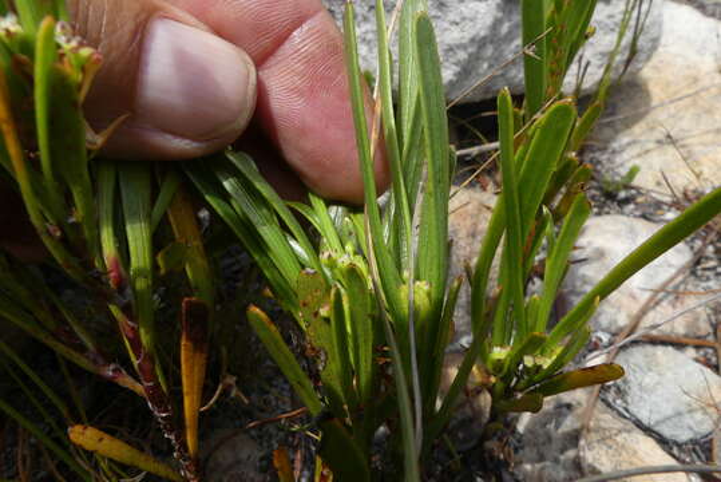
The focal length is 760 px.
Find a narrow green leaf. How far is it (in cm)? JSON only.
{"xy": [368, 169], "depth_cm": 10.7}
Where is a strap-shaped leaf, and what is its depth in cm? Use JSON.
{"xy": [435, 164], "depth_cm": 10.5}
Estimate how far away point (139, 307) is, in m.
0.107
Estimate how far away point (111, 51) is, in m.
0.120
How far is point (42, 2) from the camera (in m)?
0.088
